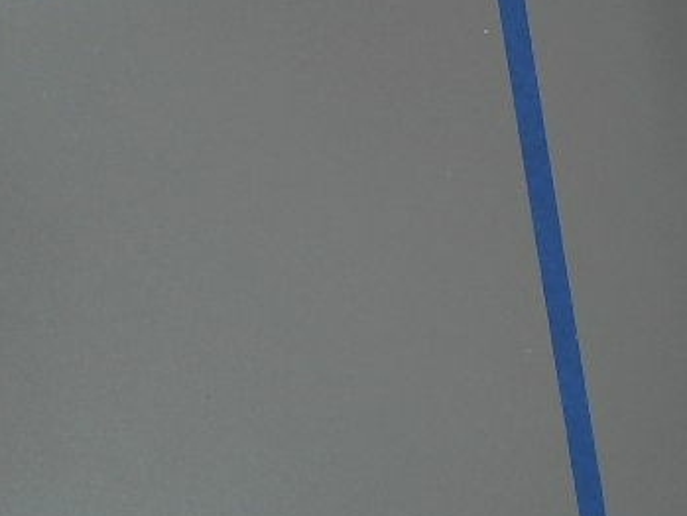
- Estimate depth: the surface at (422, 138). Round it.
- That's 34 cm.
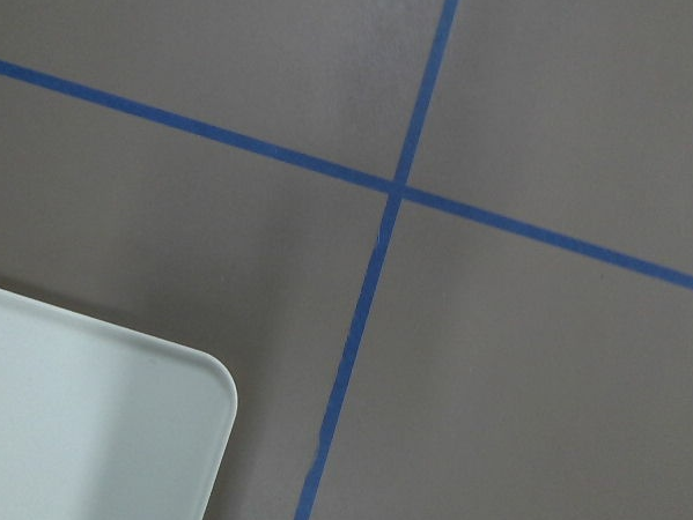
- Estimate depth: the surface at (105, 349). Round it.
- That's 36 cm.
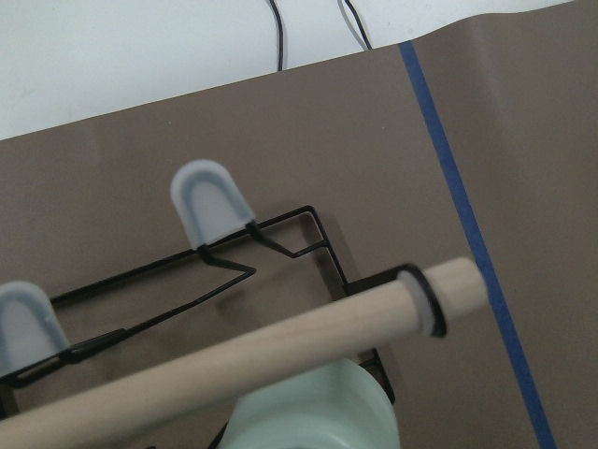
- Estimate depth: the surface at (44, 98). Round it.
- That's 42 cm.
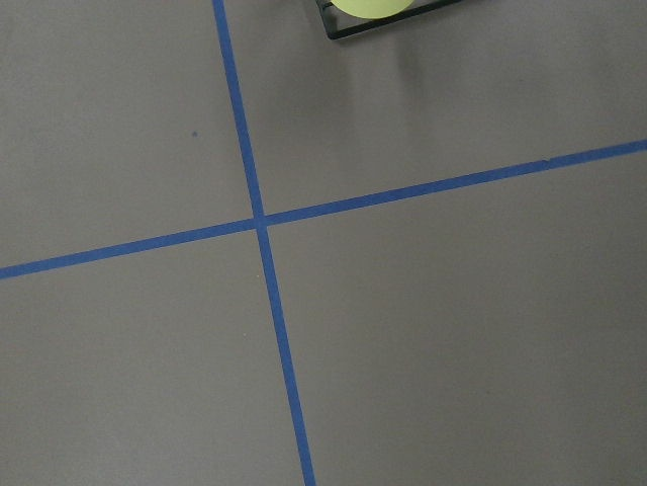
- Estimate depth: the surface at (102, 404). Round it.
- That's 44 cm.
